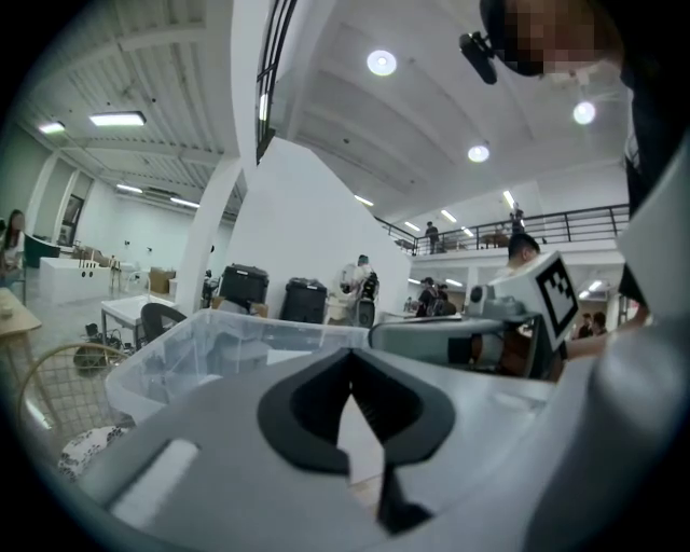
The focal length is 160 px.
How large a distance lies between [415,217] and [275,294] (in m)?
8.012

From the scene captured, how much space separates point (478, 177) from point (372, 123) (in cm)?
424.8

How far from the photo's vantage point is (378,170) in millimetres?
6133

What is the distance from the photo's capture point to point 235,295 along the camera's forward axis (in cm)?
170.4

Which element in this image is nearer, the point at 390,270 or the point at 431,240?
the point at 390,270

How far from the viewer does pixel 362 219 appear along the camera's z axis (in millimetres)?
3444

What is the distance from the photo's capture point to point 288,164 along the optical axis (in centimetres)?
269.1

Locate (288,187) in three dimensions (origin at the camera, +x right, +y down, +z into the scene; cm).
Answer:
(-106.9, -146.2, 269.6)

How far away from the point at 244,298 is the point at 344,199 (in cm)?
261.0

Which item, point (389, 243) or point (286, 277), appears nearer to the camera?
point (286, 277)

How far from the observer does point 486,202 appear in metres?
5.201

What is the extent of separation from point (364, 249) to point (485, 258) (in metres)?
3.607

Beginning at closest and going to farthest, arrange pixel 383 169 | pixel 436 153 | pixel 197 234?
pixel 197 234
pixel 436 153
pixel 383 169

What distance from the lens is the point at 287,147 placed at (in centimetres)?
267.8

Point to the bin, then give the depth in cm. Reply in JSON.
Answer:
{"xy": [205, 346], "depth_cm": 36.9}

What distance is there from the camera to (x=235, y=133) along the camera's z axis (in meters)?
1.171

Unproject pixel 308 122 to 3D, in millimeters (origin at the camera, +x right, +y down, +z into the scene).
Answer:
(-1306, -4979, 4393)

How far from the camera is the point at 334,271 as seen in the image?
10.170ft
